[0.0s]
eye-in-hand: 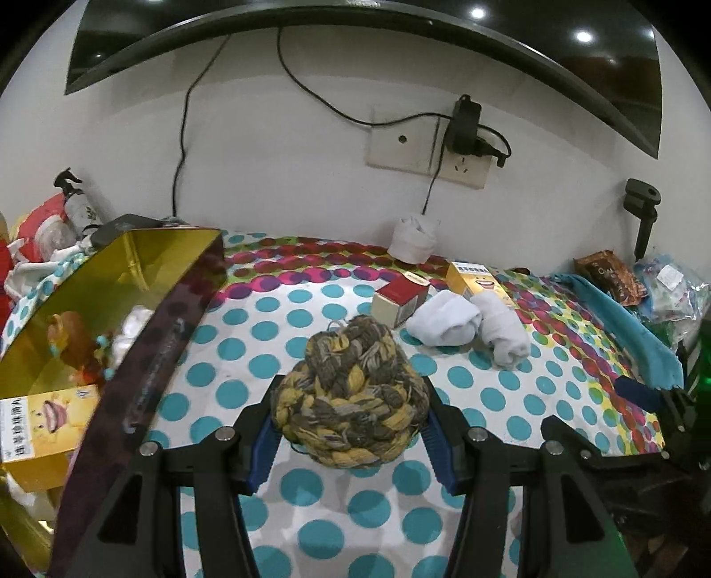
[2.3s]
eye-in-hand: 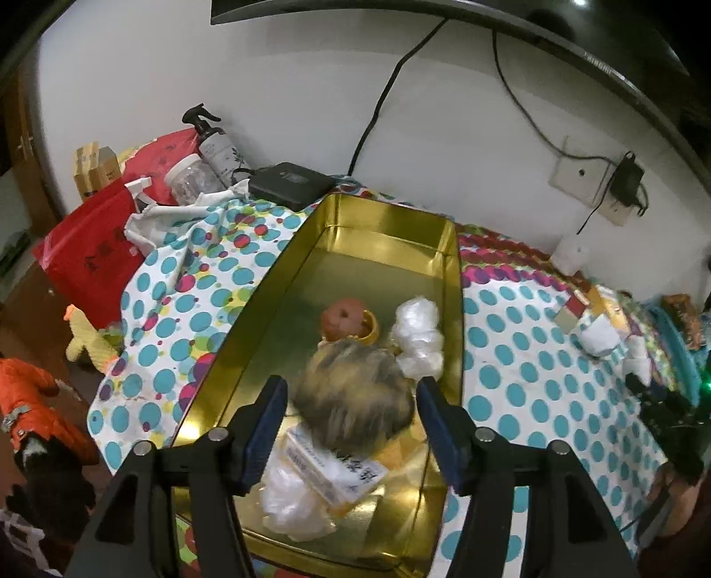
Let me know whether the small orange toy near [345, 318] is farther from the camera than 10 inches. Nope
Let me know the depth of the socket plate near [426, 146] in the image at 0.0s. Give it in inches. About 11.9 inches from the camera.
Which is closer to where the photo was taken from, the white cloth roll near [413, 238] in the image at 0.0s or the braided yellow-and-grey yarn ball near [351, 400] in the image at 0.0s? The braided yellow-and-grey yarn ball is closer to the camera.
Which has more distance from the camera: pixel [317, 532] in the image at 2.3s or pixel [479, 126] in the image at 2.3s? Looks like pixel [479, 126] in the image at 2.3s.
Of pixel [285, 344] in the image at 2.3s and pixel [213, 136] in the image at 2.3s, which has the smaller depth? Pixel [285, 344] in the image at 2.3s is the nearer one.
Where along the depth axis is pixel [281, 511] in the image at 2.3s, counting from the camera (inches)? The depth is 4.5 inches.
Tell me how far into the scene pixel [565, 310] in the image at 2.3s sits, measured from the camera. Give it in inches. The depth is 10.0 inches.
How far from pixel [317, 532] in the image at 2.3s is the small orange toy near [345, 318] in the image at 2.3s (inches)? approx 5.4 inches
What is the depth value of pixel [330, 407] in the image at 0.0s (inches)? 3.0 inches from the camera.
